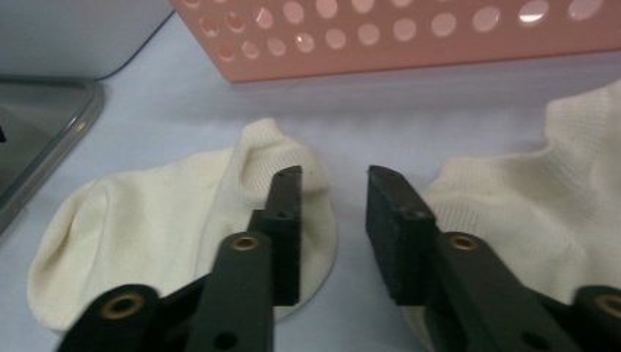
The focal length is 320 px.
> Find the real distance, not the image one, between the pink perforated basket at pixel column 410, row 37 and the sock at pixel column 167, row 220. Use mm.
133
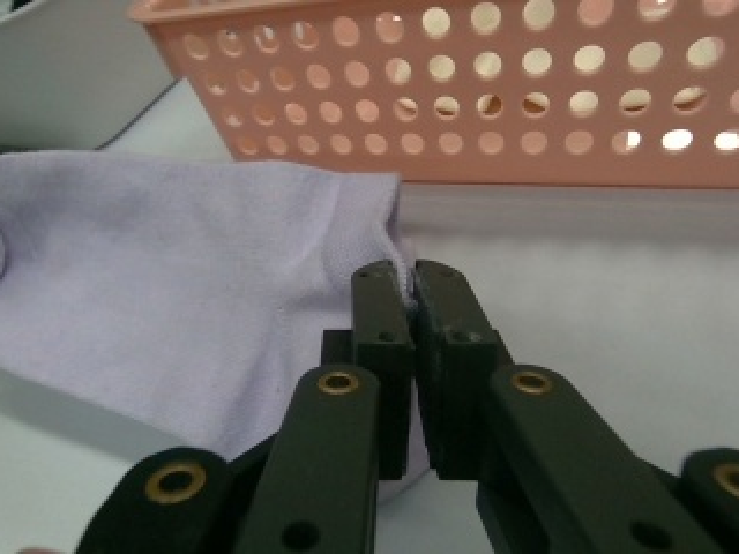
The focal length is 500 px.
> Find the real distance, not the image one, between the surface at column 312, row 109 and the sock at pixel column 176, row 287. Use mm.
85
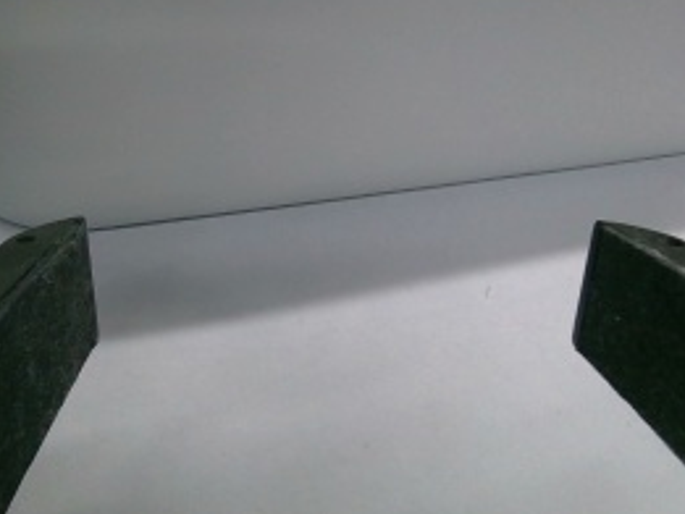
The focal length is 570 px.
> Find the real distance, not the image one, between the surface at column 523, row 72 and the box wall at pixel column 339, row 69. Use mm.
56
